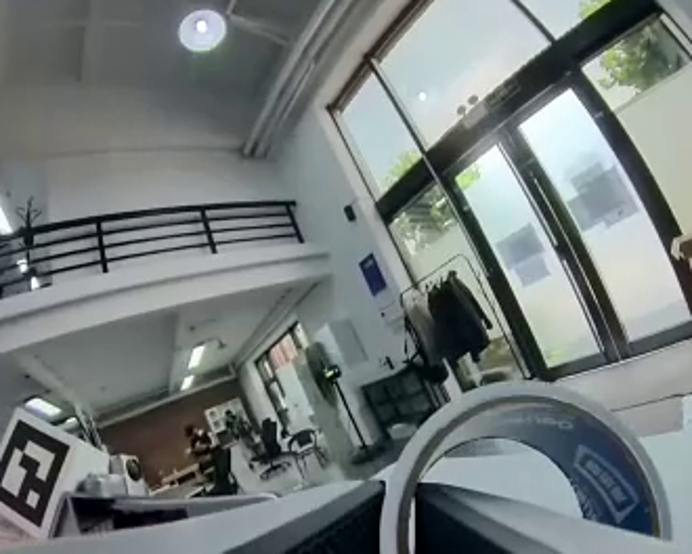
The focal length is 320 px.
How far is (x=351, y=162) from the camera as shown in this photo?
4.053 metres

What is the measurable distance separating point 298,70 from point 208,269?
2.709 m

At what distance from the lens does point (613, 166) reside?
1935 mm

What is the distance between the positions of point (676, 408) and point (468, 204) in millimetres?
2483

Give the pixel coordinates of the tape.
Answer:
(621, 473)

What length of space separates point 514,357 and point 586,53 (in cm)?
283.0

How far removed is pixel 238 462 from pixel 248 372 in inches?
79.05

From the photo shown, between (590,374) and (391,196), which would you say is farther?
(391,196)

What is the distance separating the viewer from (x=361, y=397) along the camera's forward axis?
377.9cm

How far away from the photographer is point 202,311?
432.4cm

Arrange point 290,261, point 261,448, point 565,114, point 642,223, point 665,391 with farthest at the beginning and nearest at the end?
point 261,448 > point 290,261 > point 565,114 > point 642,223 > point 665,391

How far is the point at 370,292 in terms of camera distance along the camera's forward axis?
384.7 centimetres

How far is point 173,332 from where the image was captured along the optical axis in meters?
4.767

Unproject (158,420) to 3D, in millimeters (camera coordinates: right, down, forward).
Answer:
(-4190, 2944, 6152)

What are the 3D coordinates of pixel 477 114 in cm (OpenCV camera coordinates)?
(117.6, -157.8, 274.4)

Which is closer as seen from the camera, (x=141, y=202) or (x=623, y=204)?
(x=623, y=204)

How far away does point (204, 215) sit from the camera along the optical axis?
4130 millimetres

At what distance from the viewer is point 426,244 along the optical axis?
11.411ft
